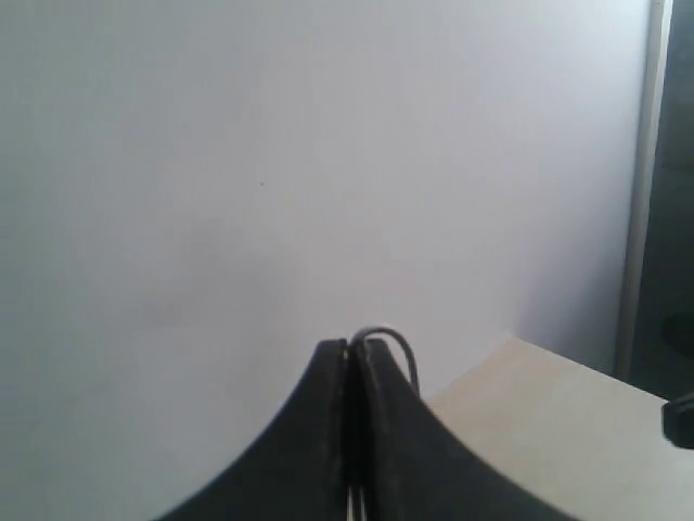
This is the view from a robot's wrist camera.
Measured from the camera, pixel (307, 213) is 73.3 cm away.
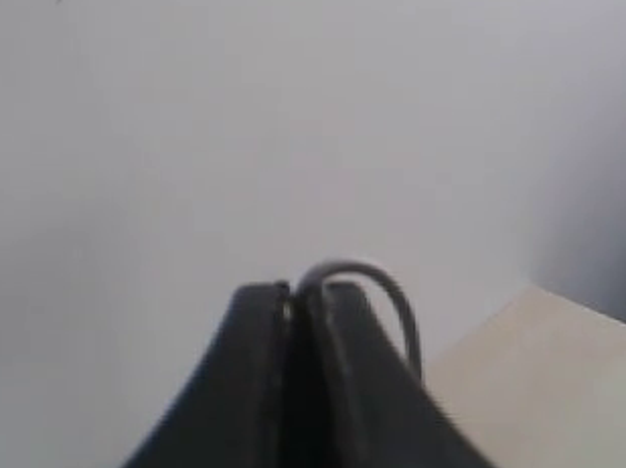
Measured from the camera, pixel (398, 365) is 9.5 cm away.
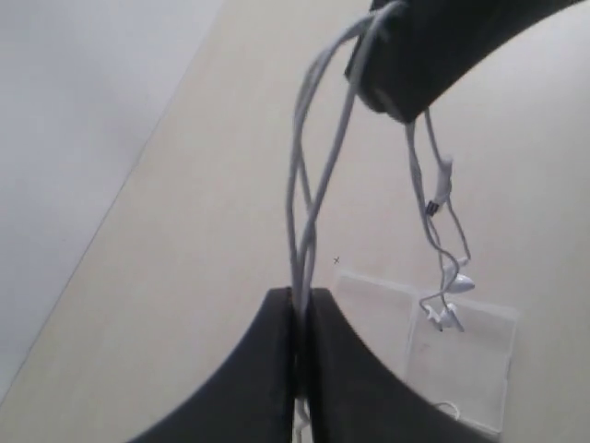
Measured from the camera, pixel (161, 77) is 75.8 cm away.
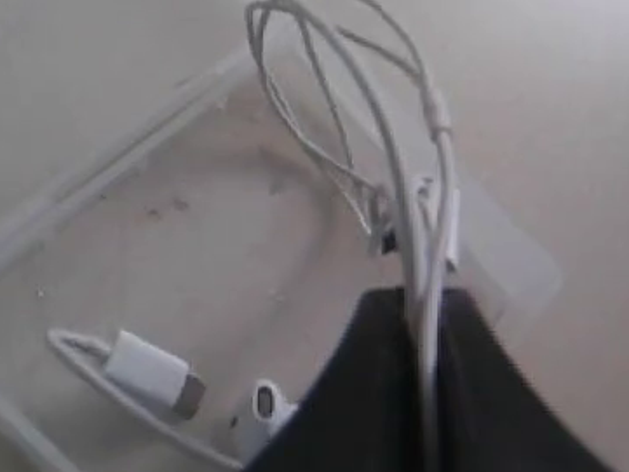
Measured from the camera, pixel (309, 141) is 21.4 cm away.
